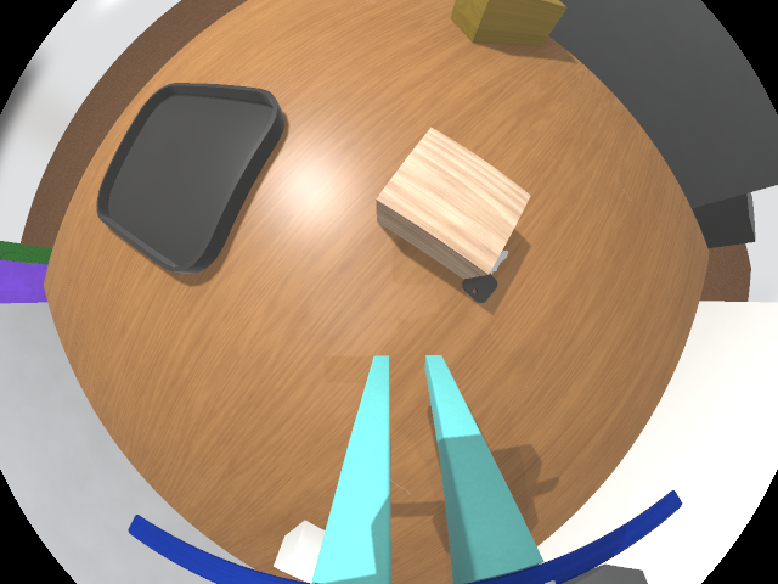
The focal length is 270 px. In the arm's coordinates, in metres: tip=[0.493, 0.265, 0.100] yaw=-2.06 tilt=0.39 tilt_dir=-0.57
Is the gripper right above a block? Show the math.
Block: at (451, 206)
Spot straight below the gripper: (395, 330)
Offset right in the picture ≈ 0.029 m
Offset up in the picture ≈ 0.075 m
Picture right, in the arm's axes = (cos(yaw), sin(yaw)) = (cos(-2.06), sin(-2.06)) = (-0.470, -0.883)
Picture up, in the arm's axes = (-sin(yaw), cos(yaw)) = (0.883, -0.470)
Move = offset right · picture right + offset up · picture up = 0.029 · (-0.470, -0.883) + 0.075 · (0.883, -0.470) = (0.053, -0.061) m
Goal = tip + move = (0.493, 0.265) + (0.053, -0.061) = (0.546, 0.204) m
Distance to move = √(0.053² + (-0.061)²) = 0.081 m
Lined up (within 0.02 m)? 0.081 ≥ 0.02, so no
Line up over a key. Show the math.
Key: at (483, 284)
Spot straight below the gripper: (395, 330)
Offset right in the picture ≈ 0.064 m
Offset up in the picture ≈ 0.033 m
Picture right, in the arm's axes = (cos(yaw), sin(yaw)) = (cos(-2.06), sin(-2.06)) = (-0.470, -0.883)
Picture up, in the arm's axes = (-sin(yaw), cos(yaw)) = (0.883, -0.470)
Move = offset right · picture right + offset up · picture up = 0.064 · (-0.470, -0.883) + 0.033 · (0.883, -0.470) = (-0.001, -0.072) m
Goal = tip + move = (0.493, 0.265) + (-0.001, -0.072) = (0.492, 0.193) m
Distance to move = √((-0.001)² + (-0.072)²) = 0.072 m
Lined up to begin with (within 0.02 m)? 0.072 ≥ 0.02, so no
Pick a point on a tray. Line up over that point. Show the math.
Tray: at (189, 170)
Spot straight below the gripper: (395, 330)
Offset right in the picture ≈ -0.188 m
Offset up in the picture ≈ 0.138 m
Picture right, in the arm's axes = (cos(yaw), sin(yaw)) = (cos(-2.06), sin(-2.06)) = (-0.470, -0.883)
Picture up, in the arm's axes = (-sin(yaw), cos(yaw)) = (0.883, -0.470)
Move = offset right · picture right + offset up · picture up = -0.188 · (-0.470, -0.883) + 0.138 · (0.883, -0.470) = (0.210, 0.101) m
Goal = tip + move = (0.493, 0.265) + (0.210, 0.101) = (0.703, 0.366) m
Distance to move = √(0.210² + 0.101²) = 0.233 m
Lined up to begin with (within 0.02 m)? 0.233 ≥ 0.02, so no
